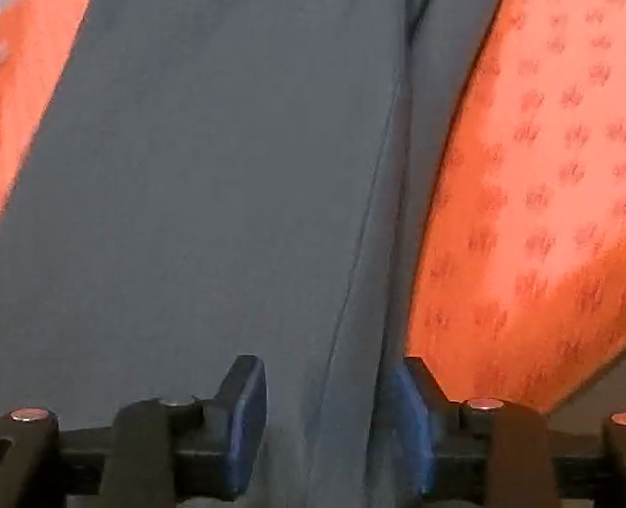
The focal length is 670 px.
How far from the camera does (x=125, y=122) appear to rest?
338 millimetres

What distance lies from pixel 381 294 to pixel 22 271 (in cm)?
18.3

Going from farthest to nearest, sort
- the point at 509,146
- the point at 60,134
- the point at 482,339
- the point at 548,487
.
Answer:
the point at 60,134 → the point at 509,146 → the point at 482,339 → the point at 548,487

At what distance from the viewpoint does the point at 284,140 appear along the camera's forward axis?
28.1 centimetres

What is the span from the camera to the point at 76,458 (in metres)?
0.087

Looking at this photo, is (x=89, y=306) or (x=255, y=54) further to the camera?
(x=255, y=54)

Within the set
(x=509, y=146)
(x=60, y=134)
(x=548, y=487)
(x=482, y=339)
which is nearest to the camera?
(x=548, y=487)

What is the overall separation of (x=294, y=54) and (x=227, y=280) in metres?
0.129

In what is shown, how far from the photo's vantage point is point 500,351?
0.212 m

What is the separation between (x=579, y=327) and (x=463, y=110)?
0.110 meters

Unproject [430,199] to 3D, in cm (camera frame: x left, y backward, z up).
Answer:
(-4.4, -25.1, 2.0)

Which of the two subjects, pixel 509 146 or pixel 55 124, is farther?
pixel 55 124

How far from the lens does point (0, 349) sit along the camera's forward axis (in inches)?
10.78

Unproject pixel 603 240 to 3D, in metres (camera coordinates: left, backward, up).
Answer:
(-0.100, -0.216, 0.004)

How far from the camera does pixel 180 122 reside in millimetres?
319

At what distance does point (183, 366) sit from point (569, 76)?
0.640 feet

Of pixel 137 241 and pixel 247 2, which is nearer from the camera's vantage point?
pixel 137 241

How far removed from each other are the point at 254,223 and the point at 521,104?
0.397 ft

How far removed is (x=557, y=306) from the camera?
21.3 centimetres

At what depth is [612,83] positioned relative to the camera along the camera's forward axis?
0.253 meters

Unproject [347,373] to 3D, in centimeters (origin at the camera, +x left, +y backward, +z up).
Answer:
(-0.9, -18.5, -3.3)

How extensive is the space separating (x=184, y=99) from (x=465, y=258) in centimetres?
17.1

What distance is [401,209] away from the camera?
0.241m
